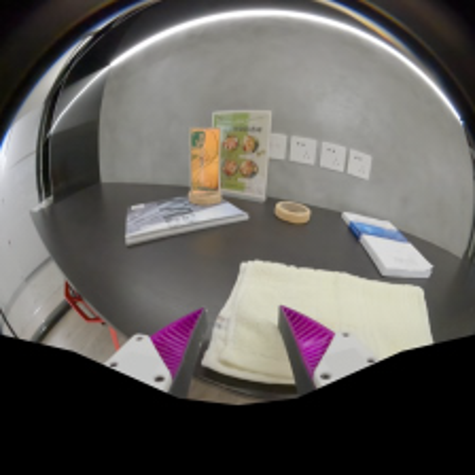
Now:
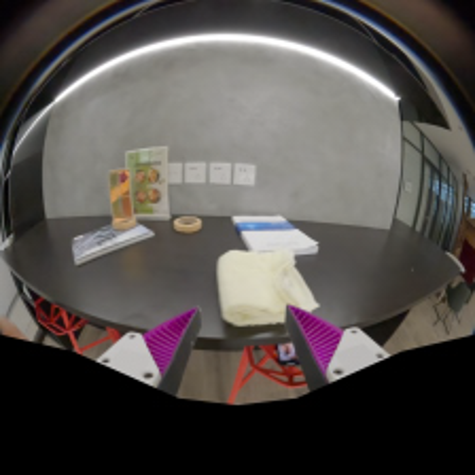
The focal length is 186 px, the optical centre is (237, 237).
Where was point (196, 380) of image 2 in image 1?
hidden
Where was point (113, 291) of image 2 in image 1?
[183, 303]
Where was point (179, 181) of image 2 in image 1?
[281, 156]
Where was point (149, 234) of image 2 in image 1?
[241, 216]
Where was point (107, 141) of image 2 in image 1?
[186, 100]
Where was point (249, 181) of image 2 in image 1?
[363, 173]
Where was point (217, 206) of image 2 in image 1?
[324, 196]
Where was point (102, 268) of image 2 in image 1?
[168, 256]
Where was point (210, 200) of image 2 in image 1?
[317, 187]
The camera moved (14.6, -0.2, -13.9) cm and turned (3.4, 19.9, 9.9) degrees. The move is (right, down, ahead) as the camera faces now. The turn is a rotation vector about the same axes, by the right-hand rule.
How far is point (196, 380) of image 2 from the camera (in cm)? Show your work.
In image 1: hidden, so can't triangulate
Depth by eye ~ 94.1 cm
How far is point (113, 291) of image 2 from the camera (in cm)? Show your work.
In image 1: (183, 303)
Lens distortion: too large to triangulate
Depth by eye ~ 32.6 cm
